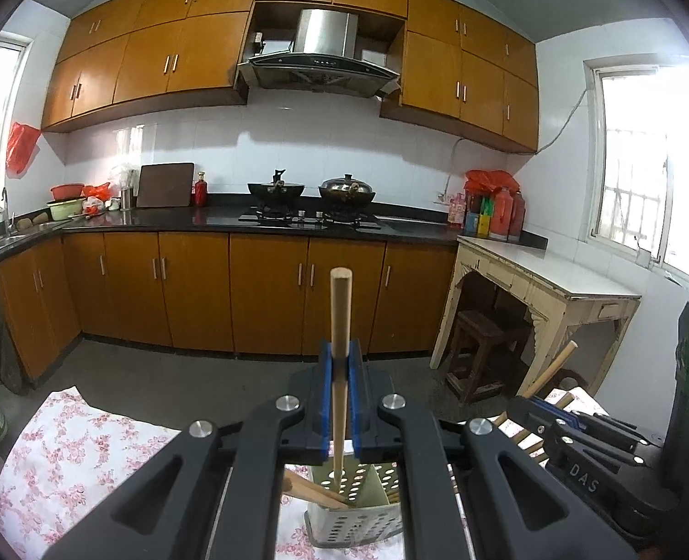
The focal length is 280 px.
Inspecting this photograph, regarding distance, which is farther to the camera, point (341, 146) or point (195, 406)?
point (341, 146)

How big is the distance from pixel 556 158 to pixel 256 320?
215.1cm

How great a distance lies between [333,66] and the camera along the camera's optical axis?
3.704ft

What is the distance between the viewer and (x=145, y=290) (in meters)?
1.22

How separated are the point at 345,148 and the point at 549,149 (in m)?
1.46

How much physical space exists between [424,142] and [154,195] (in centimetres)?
187.5

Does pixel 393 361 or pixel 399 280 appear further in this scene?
pixel 393 361

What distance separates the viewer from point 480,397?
128.0 cm

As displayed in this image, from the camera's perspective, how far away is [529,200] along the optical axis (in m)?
1.69

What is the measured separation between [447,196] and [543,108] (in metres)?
1.08

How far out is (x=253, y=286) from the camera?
1.32 meters

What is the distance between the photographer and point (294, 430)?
0.07m

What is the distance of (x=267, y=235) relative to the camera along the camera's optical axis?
4.113 ft

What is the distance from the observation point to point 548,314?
0.76 metres

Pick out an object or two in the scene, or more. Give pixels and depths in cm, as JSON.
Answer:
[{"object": "wooden chopstick", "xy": [340, 329], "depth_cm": 10.1}, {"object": "pale side table", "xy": [546, 278], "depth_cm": 78.0}, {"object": "perforated green-grey utensil holder", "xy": [354, 521], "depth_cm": 18.2}]

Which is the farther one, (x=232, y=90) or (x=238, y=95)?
(x=238, y=95)

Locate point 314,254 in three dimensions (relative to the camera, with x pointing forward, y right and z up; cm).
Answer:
(132.5, -14.3, 12.1)

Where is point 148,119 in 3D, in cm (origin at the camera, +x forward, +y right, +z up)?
(135.7, -135.8, 111.9)
